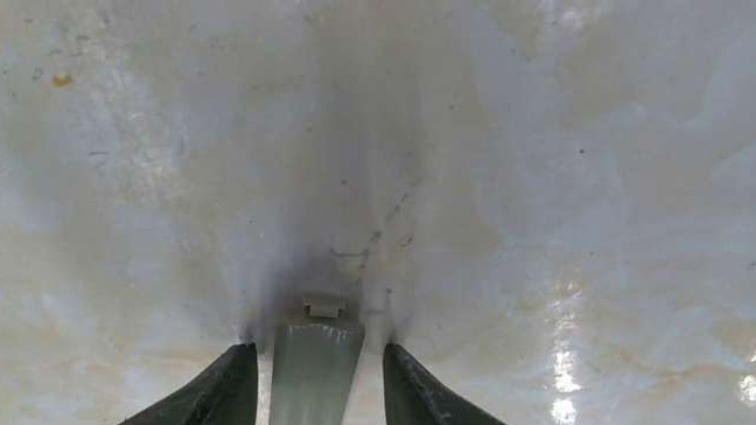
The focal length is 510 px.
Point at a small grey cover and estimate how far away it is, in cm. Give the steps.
Pixel: (312, 385)
Edge pixels: (273, 361), (355, 367)
Apparent size = √((355 - 273)² + (367 - 361)²) = 82 px
Real size ≈ 2.4 cm
Depth = focal length · real size / apparent size = 510 · 2.4 / 82 = 14.9 cm
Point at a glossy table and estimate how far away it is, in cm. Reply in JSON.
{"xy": [559, 374], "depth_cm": 15.0}
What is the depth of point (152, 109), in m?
0.11
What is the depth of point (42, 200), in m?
0.13
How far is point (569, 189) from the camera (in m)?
0.12
